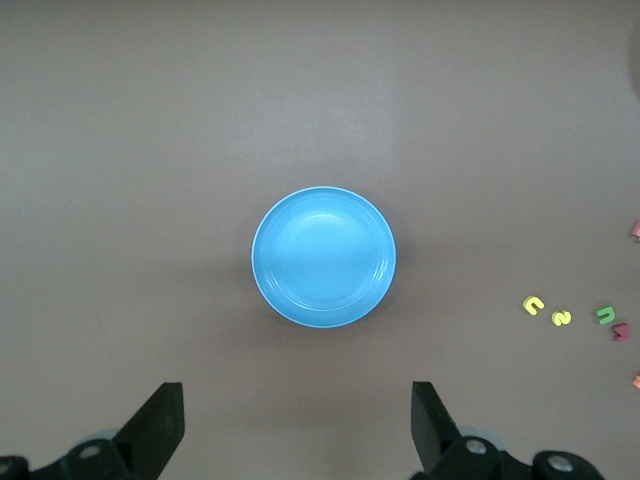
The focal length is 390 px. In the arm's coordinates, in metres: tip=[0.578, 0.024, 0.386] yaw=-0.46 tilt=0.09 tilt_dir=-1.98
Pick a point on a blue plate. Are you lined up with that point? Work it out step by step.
Blue plate: at (323, 254)
Going straight down, the gripper lands at: (314, 238)
Offset right in the picture ≈ 0.012 m
Offset up in the picture ≈ -0.023 m
Picture right, in the arm's axes = (cos(yaw), sin(yaw)) = (cos(-0.46), sin(-0.46)) = (0.896, -0.444)
Picture up, in the arm's axes = (-sin(yaw), cos(yaw)) = (0.444, 0.896)
Move = offset right * picture right + offset up * picture up = 0.012 * (0.896, -0.444) + (-0.023) * (0.444, 0.896) = (0.001, -0.026) m
Target = tip + move = (0.578, 0.024) + (0.001, -0.026) = (0.579, -0.002) m
Distance to move = sqrt(0.001^2 + (-0.026)^2) = 0.026 m
Lined up (within 0.02 m)? 0.026 >= 0.02, so no
